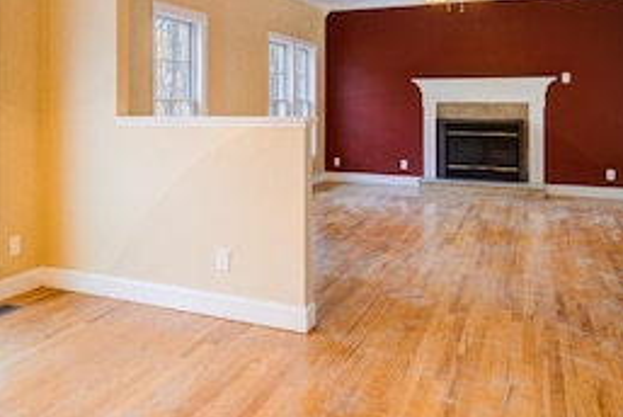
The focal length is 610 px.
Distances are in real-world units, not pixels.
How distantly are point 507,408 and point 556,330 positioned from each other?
1062 millimetres

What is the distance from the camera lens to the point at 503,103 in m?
8.60

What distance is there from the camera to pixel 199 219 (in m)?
3.63

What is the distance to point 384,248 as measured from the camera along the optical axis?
5.51 metres

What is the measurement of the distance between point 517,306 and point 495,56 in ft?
17.5

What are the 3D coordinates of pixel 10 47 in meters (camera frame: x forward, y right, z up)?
(3.50, -1.88, 1.00)

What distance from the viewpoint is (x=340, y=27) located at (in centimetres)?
913

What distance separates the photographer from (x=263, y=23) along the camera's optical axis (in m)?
7.26

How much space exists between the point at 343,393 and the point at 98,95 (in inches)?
88.7

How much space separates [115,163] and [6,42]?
1.01 metres

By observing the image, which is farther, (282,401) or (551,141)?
(551,141)

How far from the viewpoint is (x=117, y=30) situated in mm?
3579

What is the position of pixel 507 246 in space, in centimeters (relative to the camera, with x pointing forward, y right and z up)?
(574, 165, -26)

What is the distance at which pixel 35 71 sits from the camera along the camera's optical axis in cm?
372

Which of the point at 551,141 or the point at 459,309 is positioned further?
the point at 551,141

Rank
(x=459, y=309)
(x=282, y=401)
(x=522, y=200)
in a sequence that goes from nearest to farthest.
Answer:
(x=282, y=401) < (x=459, y=309) < (x=522, y=200)

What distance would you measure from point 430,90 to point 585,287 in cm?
480

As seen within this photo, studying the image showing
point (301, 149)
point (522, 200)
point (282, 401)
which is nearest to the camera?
point (282, 401)

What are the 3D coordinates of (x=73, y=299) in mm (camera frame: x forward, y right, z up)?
(3821, -1505, -547)

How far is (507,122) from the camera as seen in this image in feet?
28.3

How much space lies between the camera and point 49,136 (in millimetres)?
3856

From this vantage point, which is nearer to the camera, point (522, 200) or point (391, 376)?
point (391, 376)

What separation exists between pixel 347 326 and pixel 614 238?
3578 mm
